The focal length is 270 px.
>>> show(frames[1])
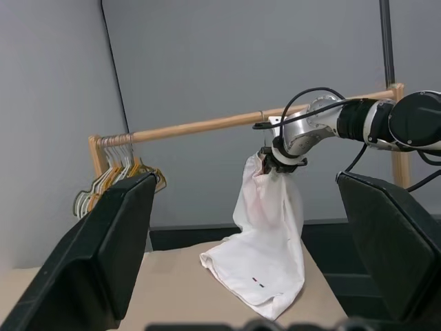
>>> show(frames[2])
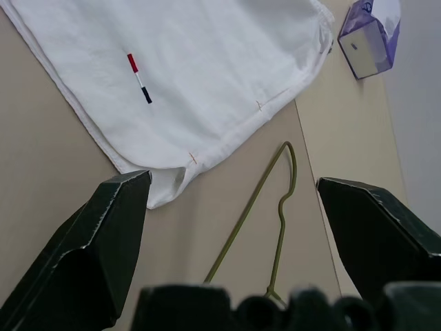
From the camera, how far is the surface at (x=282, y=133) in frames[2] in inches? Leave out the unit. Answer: 12.0
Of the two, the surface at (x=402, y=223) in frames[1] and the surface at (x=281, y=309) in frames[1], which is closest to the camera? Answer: surface at (x=402, y=223) in frames[1]
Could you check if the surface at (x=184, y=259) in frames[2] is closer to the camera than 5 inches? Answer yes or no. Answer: No
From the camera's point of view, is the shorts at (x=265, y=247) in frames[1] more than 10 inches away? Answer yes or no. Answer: Yes
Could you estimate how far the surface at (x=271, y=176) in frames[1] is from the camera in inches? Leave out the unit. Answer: 23.6
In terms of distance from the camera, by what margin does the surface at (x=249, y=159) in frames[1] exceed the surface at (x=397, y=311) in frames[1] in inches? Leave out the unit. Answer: 23.0
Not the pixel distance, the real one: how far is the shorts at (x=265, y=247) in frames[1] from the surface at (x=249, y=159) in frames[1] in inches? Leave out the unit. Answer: 8.4
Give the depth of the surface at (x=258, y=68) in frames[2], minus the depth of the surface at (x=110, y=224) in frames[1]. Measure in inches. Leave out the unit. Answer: 8.2
